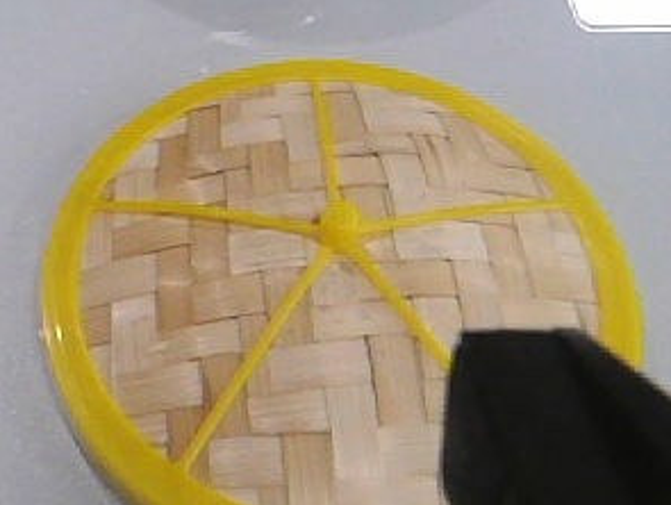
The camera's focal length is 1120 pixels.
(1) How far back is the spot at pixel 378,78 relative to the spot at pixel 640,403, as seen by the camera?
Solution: 0.388 meters
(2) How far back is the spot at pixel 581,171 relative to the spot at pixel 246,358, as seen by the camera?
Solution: 0.107 meters
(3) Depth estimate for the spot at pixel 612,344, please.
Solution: 0.423 meters
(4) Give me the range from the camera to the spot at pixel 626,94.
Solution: 0.525 meters
